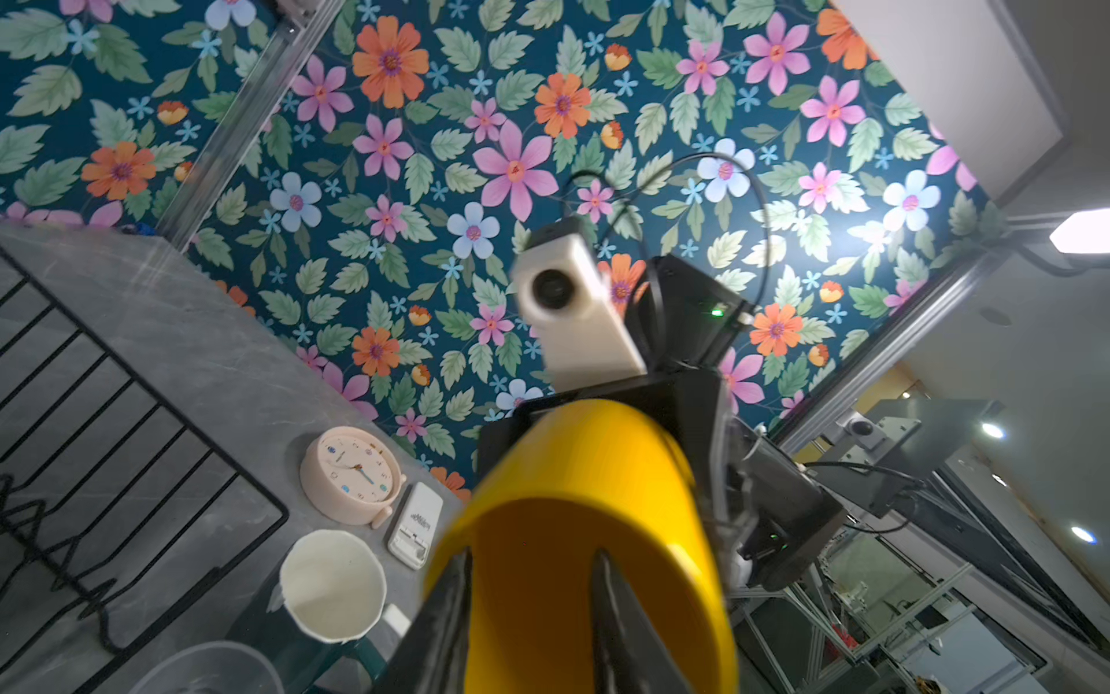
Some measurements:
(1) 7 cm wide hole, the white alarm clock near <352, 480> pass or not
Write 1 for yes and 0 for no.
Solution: 0
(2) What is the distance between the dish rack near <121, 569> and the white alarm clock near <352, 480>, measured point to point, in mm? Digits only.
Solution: 216
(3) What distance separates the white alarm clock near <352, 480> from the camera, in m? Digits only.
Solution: 0.497
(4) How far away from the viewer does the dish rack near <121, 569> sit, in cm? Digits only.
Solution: 30.0
